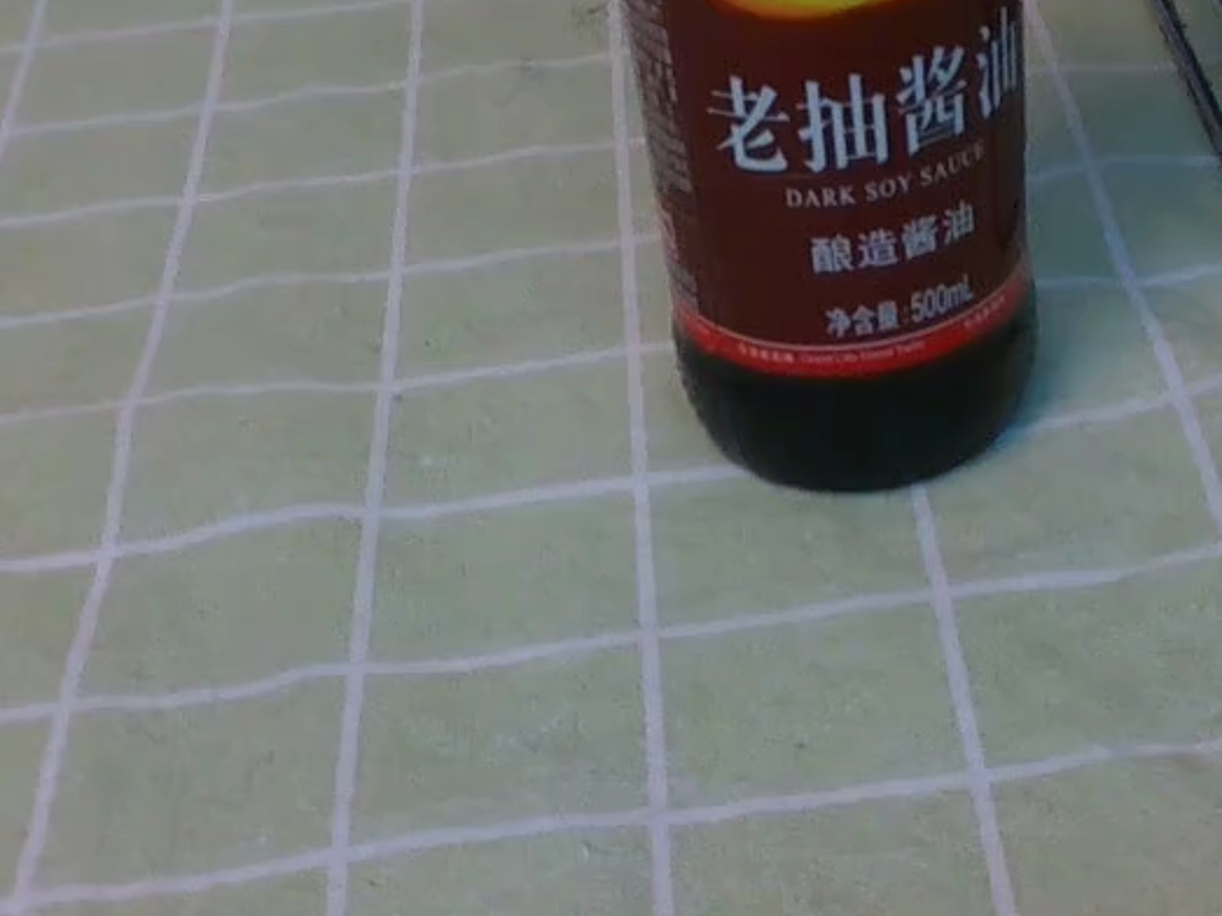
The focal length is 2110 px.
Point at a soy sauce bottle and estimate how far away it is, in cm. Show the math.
Position in the image: (846, 174)
Edges: (638, 100), (1024, 88)
Span in pixels = √((1024 − 638)² + (100 − 88)²) = 386 px
Actual span ≈ 6.0 cm
Distance = focal length × actual span ÷ span in pixels = 2110 × 6.0 ÷ 386 = 32.8 cm
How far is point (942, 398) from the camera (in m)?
0.352
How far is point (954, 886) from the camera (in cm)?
29.6
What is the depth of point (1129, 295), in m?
0.401
